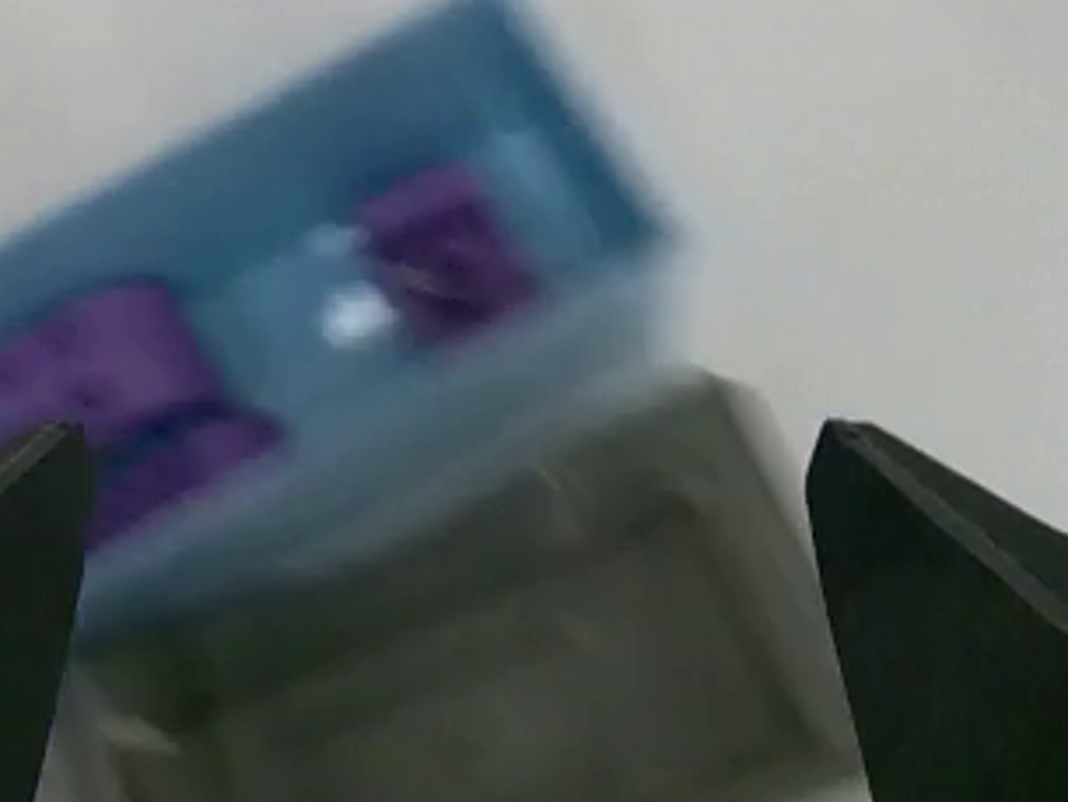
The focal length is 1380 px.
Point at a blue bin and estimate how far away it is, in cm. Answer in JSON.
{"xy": [243, 211], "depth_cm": 29.9}
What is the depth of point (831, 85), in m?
0.346
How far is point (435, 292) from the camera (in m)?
0.314
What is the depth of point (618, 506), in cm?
30.8
